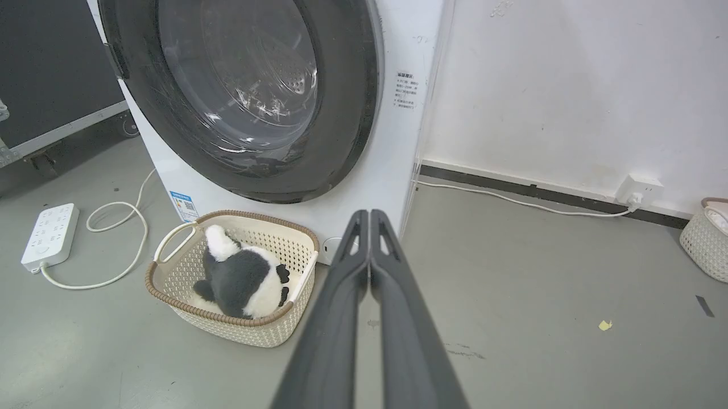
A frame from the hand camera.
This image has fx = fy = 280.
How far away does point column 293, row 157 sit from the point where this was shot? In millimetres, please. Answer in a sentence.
Seen from the camera, point column 293, row 157 lies at a depth of 472 millimeters.
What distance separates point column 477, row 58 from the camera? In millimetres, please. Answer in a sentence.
In camera coordinates, point column 477, row 58 has a depth of 791 millimeters.
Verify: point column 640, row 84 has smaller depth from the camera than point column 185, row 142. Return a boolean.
false
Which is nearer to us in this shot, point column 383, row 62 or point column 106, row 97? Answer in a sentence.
Of point column 383, row 62 and point column 106, row 97, the shallower in depth is point column 383, row 62.
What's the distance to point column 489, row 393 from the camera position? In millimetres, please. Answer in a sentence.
From the viewpoint of this photo, point column 489, row 393 is 521 millimeters away.
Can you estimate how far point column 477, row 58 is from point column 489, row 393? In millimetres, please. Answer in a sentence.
The actual distance between point column 489, row 393 and point column 477, row 58 is close to 830 millimeters.
